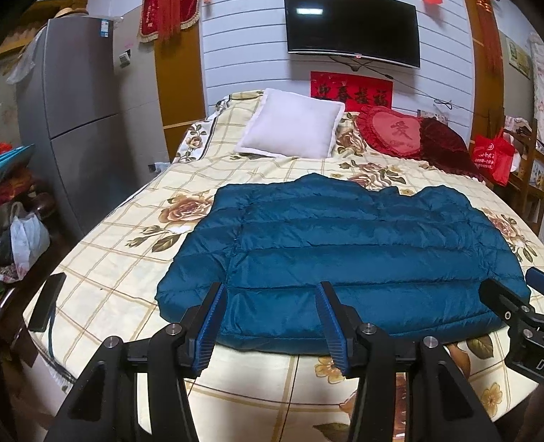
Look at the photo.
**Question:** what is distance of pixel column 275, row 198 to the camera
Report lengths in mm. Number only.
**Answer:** 352

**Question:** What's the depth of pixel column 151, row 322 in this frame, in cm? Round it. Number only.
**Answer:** 25

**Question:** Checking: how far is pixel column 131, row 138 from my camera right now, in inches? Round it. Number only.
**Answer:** 54

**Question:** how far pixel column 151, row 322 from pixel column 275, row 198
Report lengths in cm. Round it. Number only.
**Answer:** 27

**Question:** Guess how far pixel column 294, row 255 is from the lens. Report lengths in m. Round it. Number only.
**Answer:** 0.25

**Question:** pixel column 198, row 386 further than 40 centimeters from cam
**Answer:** No.

